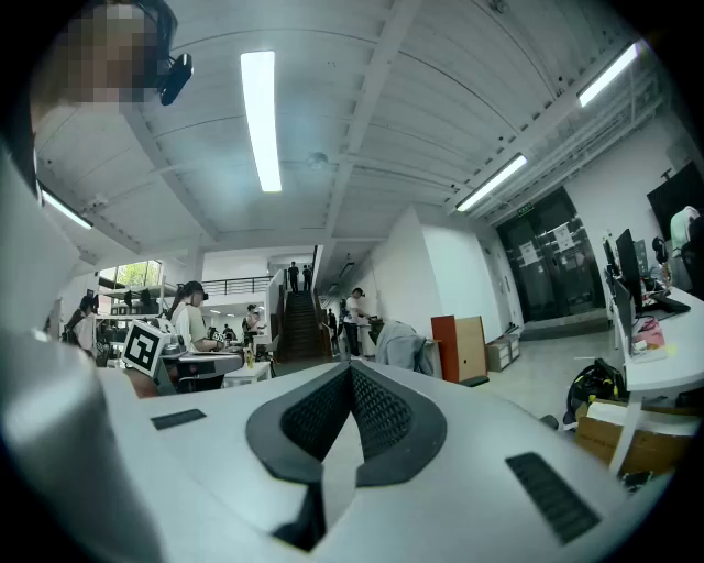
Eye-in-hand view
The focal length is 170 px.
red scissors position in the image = No red scissors in view.
the garment at <403, 348> camera range = 0.50 meters.
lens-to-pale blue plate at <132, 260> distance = No pale blue plate visible.
Euclidean distance point <420, 191> to point <249, 234> = 3.10 meters.
